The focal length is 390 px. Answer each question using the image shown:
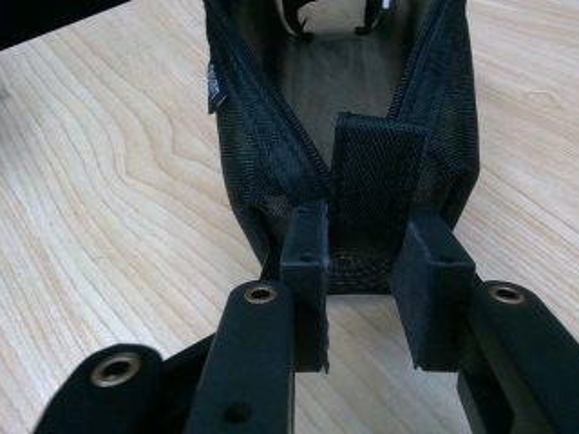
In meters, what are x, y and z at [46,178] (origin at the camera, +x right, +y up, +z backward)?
(-0.124, 0.020, -0.212)

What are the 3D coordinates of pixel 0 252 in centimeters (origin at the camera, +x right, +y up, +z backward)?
(-12.7, -1.6, -18.4)

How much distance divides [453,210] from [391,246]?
2.6 centimetres

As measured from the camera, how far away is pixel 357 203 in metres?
0.086

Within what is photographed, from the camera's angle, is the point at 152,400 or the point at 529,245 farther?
the point at 529,245

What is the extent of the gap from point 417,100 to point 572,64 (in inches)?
7.46

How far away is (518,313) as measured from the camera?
0.063 metres

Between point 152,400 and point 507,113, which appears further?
point 507,113

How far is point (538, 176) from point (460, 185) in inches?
3.96

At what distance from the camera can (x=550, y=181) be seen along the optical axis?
0.165m

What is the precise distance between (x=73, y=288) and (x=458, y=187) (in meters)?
0.152

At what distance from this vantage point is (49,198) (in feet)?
0.662

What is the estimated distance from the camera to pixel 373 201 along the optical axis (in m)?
0.086

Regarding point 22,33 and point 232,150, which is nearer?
point 232,150

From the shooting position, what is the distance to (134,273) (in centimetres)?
16.7

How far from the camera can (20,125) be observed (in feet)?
0.802

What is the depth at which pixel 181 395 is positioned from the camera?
0.066 meters
